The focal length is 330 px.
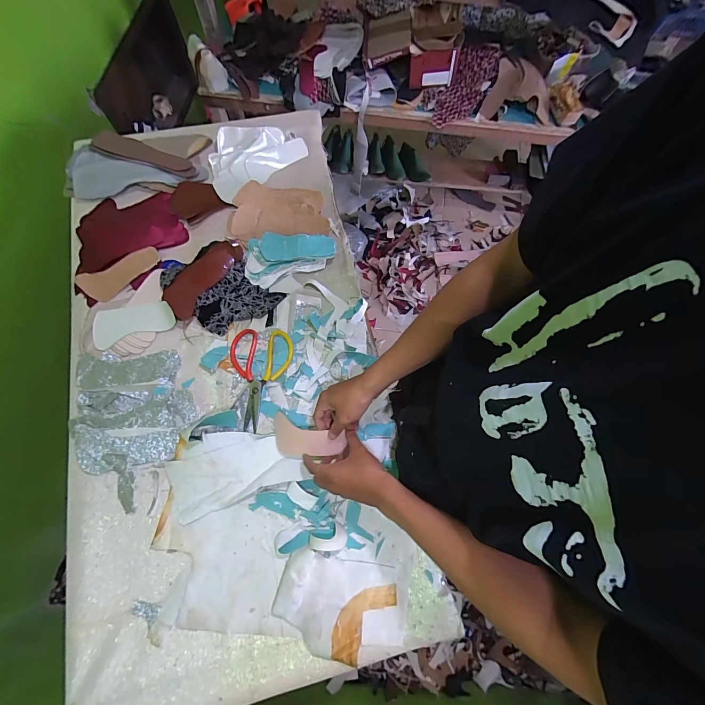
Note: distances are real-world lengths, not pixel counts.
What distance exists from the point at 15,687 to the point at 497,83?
2.109 metres

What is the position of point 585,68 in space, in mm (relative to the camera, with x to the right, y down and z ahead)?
(775, -945, 1114)

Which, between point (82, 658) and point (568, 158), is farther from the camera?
point (82, 658)

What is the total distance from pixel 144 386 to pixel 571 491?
0.691 m

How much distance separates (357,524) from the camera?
599 millimetres

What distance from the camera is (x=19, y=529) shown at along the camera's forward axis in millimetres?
972

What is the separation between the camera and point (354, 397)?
525mm

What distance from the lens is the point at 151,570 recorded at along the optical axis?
0.562 meters

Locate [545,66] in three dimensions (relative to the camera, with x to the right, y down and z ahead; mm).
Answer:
(643, -952, 1115)

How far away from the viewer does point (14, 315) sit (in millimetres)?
969

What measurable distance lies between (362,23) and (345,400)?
49.91 inches

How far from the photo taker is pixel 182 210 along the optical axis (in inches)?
30.26

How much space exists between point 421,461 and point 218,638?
1.448 feet

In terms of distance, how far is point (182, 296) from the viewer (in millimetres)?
682

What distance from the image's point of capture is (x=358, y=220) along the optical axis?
1689mm

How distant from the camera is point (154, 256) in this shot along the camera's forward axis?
732 mm

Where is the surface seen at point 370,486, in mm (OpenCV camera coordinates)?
(27, 195, 489)

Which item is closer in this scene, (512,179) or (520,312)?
(520,312)

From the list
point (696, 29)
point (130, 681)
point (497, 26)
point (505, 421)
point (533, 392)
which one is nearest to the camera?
point (533, 392)

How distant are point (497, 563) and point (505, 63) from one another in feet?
4.508

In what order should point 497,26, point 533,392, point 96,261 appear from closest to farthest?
point 533,392
point 96,261
point 497,26

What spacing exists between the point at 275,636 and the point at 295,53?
1449mm

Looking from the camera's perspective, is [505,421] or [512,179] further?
[512,179]
